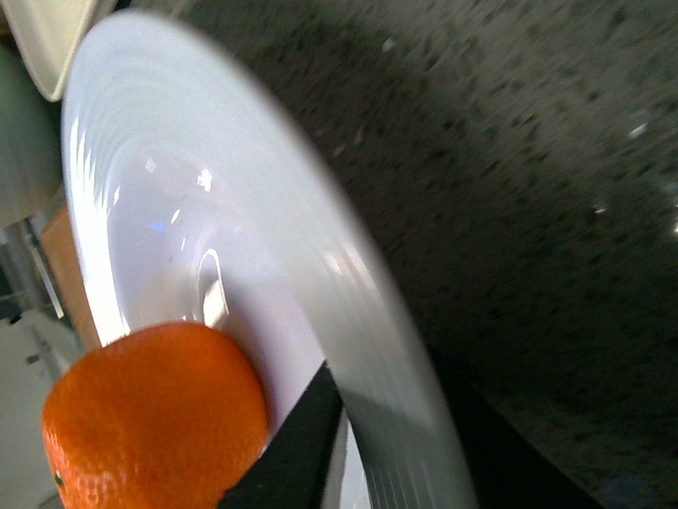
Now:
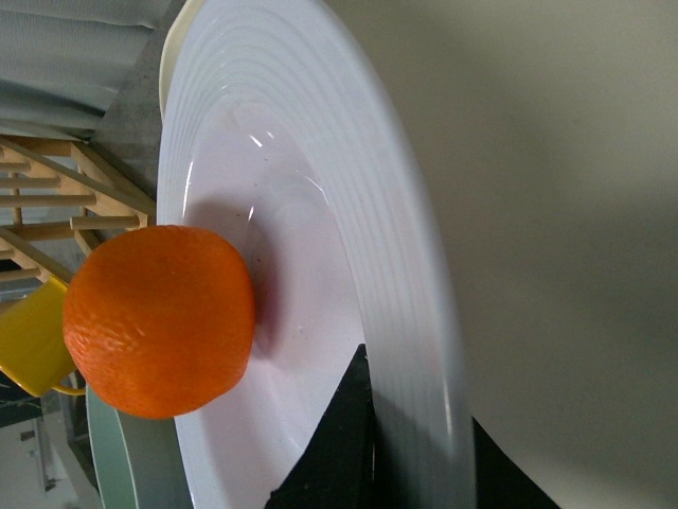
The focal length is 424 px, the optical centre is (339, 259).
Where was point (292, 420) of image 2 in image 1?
out of view
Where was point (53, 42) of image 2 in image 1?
out of view
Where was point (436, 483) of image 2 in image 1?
on the gripper
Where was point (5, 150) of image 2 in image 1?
out of view
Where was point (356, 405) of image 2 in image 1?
on the gripper
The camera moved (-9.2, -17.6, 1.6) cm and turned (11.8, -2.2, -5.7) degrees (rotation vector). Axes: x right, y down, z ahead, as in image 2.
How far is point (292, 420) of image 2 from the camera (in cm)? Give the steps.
Same point in image 1: out of view, so can't triangulate
Estimated depth: about 17.5 cm
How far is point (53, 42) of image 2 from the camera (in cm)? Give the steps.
Same point in image 1: out of view, so can't triangulate
Estimated depth: about 28.7 cm
